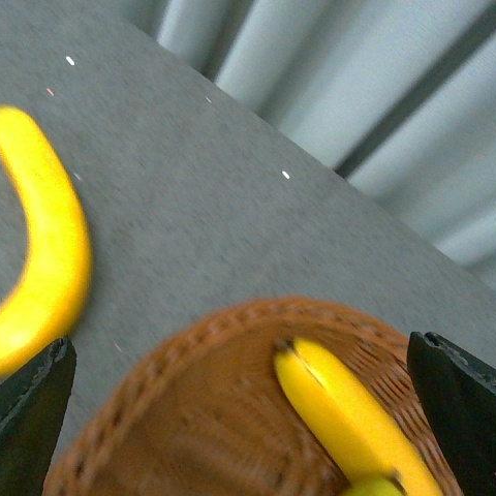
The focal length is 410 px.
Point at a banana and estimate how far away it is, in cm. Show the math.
Position in the image: (354, 429)
Edge pixels: (322, 446), (378, 403)
Size in the image = sqrt((378 - 322)**2 + (446 - 403)**2) = 71 px
Physical size ~ 4.1 cm
Depth = focal length * physical size / size in the image = 410 * 4.1 / 71 = 23.7 cm
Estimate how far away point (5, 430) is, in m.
0.070
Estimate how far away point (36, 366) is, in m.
0.084
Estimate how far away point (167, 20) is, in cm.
41.1
